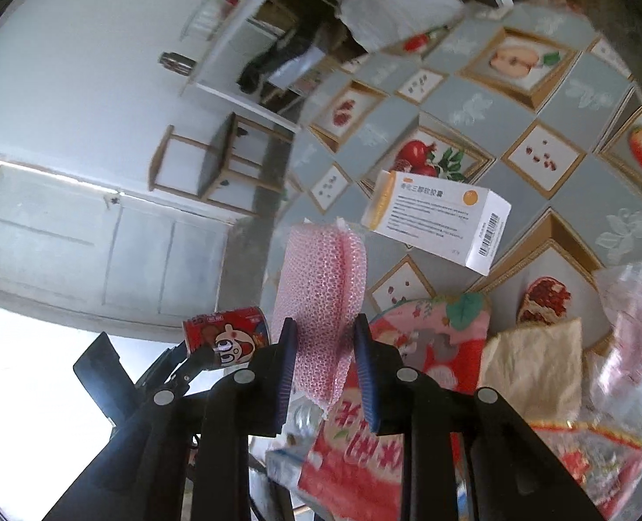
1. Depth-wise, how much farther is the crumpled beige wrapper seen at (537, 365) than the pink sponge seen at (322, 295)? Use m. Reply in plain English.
The depth of the crumpled beige wrapper seen at (537, 365) minus the depth of the pink sponge seen at (322, 295) comes out to 0.027 m.
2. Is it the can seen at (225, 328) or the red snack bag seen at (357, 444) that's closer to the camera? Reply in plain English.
The can seen at (225, 328) and the red snack bag seen at (357, 444) differ in depth, and the closer of them is the red snack bag.
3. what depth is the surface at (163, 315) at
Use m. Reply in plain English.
The surface at (163, 315) sits 1.595 m from the camera.
